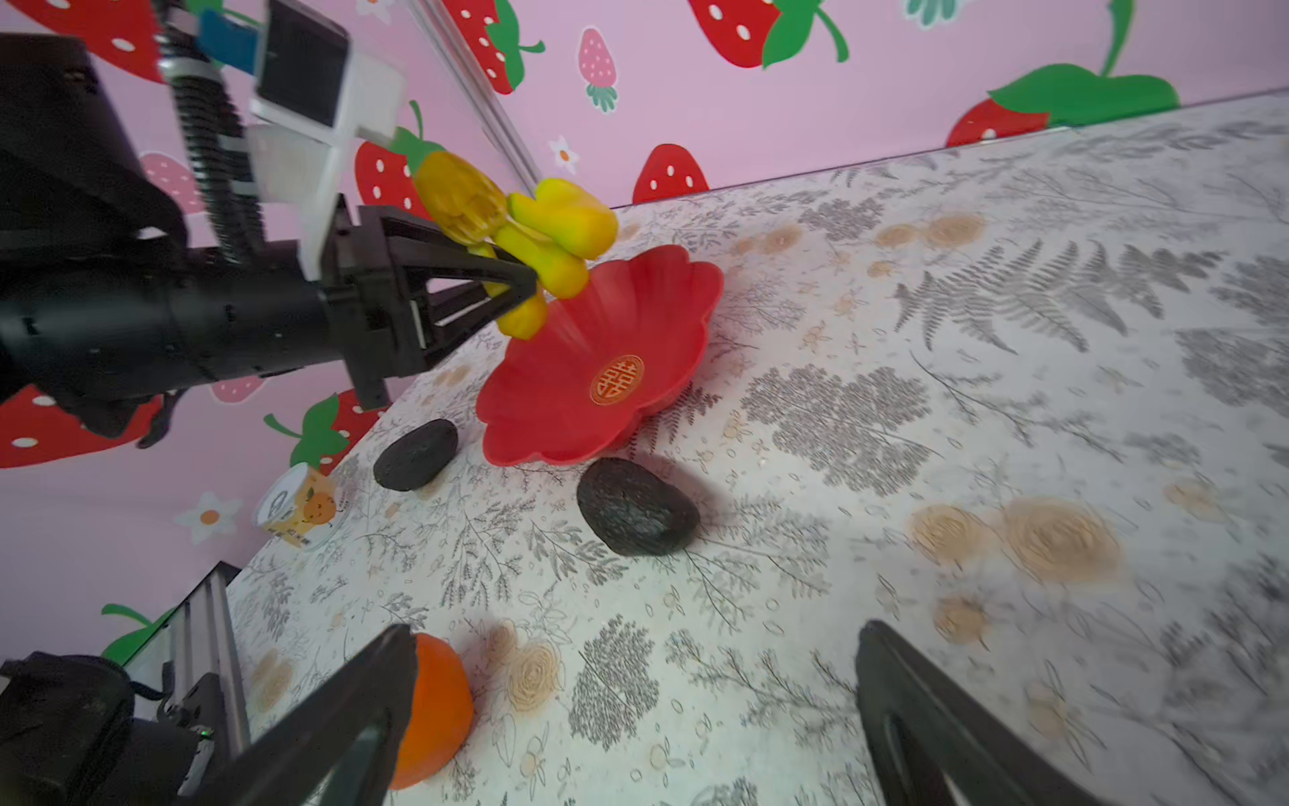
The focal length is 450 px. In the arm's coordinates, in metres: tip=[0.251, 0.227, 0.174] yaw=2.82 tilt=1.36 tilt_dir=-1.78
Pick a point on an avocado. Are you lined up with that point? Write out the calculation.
Avocado: pixel (642, 516)
Going straight down, the gripper lands at: (808, 801)
Error right in the picture ≈ -0.053 m
Error up in the picture ≈ 0.122 m
Picture right, in the arm's axes = (cos(yaw), sin(yaw)) = (cos(2.82), sin(2.82)) = (-0.949, 0.316)
Picture up, in the arm's axes = (-sin(yaw), cos(yaw)) = (-0.316, -0.949)
Move = error right · picture right + error up · picture up = -0.053 · (-0.949, 0.316) + 0.122 · (-0.316, -0.949) = (0.012, -0.133) m
Target = tip + move = (0.251, 0.227) + (0.012, -0.133) = (0.263, 0.094) m
Length of the move = √(0.012² + (-0.133)²) = 0.134 m
Lined up (within 0.02 m)? 0.134 ≥ 0.02, so no
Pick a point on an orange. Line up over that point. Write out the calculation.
Orange: pixel (440, 695)
Going straight down, the gripper lands at: (808, 801)
Error right in the picture ≈ -0.195 m
Error up in the picture ≈ 0.056 m
Picture right, in the arm's axes = (cos(yaw), sin(yaw)) = (cos(2.82), sin(2.82)) = (-0.949, 0.316)
Picture up, in the arm's axes = (-sin(yaw), cos(yaw)) = (-0.316, -0.949)
Move = error right · picture right + error up · picture up = -0.195 · (-0.949, 0.316) + 0.056 · (-0.316, -0.949) = (0.167, -0.115) m
Target = tip + move = (0.251, 0.227) + (0.167, -0.115) = (0.418, 0.112) m
Length of the move = √(0.167² + (-0.115)²) = 0.203 m
Lined up to begin with (within 0.02 m)? 0.203 ≥ 0.02, so no
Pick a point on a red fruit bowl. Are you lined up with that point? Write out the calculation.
Red fruit bowl: pixel (570, 393)
Going straight down, the gripper lands at: (808, 801)
Error right in the picture ≈ -0.146 m
Error up in the picture ≈ 0.310 m
Picture right, in the arm's axes = (cos(yaw), sin(yaw)) = (cos(2.82), sin(2.82)) = (-0.949, 0.316)
Picture up, in the arm's axes = (-sin(yaw), cos(yaw)) = (-0.316, -0.949)
Move = error right · picture right + error up · picture up = -0.146 · (-0.949, 0.316) + 0.310 · (-0.316, -0.949) = (0.041, -0.340) m
Target = tip + move = (0.251, 0.227) + (0.041, -0.340) = (0.292, -0.113) m
Length of the move = √(0.041² + (-0.340)²) = 0.342 m
Lined up (within 0.02 m)? 0.342 ≥ 0.02, so no
